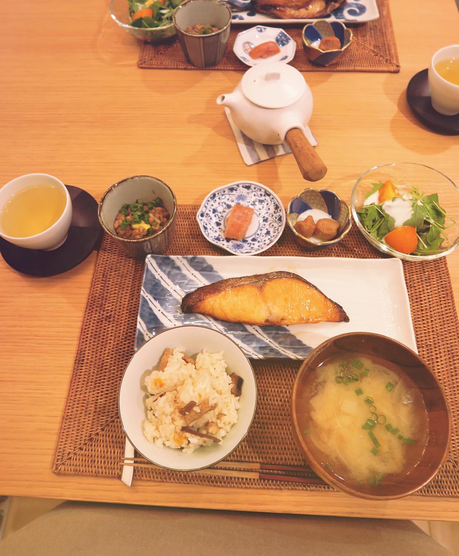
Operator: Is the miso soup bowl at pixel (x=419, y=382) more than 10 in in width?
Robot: no
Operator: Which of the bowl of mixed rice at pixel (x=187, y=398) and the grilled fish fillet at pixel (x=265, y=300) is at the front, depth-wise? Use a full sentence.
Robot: Of the grilled fish fillet at pixel (x=265, y=300) and the bowl of mixed rice at pixel (x=187, y=398), the one nearer the lens is the bowl of mixed rice.
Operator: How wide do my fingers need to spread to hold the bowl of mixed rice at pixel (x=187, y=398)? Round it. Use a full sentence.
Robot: The width across the bowl of mixed rice at pixel (x=187, y=398) works out to 4 in.
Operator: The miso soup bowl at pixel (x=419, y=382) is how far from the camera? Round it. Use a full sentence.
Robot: The range from the camera to the miso soup bowl at pixel (x=419, y=382) is 14 in.
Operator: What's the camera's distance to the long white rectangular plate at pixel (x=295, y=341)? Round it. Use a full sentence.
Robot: The camera sees the long white rectangular plate at pixel (x=295, y=341) at a depth of 16 in.
